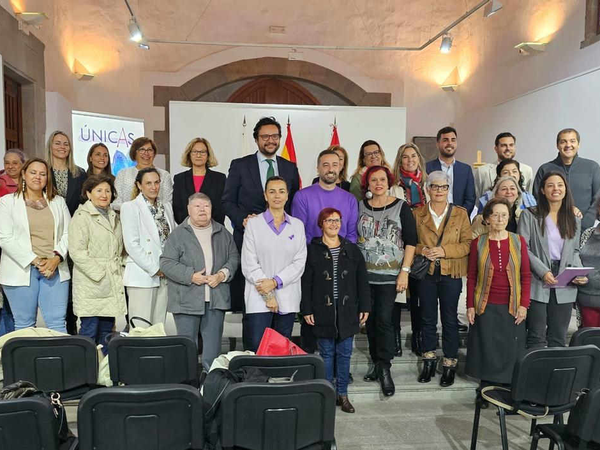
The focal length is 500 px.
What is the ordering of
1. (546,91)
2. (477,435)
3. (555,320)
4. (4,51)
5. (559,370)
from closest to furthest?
(559,370) < (477,435) < (555,320) < (4,51) < (546,91)

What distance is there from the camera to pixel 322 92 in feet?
31.3

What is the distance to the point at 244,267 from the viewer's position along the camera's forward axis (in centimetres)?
318

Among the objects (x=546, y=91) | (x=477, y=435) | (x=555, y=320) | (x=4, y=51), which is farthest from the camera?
(x=546, y=91)

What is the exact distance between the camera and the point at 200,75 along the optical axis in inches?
353

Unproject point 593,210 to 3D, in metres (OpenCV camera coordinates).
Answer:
(2.29, -0.11, 3.93)

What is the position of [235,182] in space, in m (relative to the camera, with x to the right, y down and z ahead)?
(-0.47, -0.31, 3.61)

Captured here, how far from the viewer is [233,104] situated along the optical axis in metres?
7.23

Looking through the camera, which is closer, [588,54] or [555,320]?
[555,320]

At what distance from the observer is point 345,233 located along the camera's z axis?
3382mm

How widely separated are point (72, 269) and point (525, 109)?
6742mm

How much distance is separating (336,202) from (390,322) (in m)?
0.91

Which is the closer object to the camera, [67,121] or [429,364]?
[429,364]

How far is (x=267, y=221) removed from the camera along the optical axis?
3177 millimetres

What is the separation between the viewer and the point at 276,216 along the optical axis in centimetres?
317

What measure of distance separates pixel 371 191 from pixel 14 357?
7.61ft

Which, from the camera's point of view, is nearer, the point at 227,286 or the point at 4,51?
the point at 227,286

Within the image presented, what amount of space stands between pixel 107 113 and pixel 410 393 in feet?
23.7

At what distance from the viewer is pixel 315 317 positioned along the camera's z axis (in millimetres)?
3156

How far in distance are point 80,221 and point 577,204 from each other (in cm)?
400

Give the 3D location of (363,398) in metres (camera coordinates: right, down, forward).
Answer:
(0.45, 1.24, 3.57)

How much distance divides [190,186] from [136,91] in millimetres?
5766

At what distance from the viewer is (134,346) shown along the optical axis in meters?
2.41
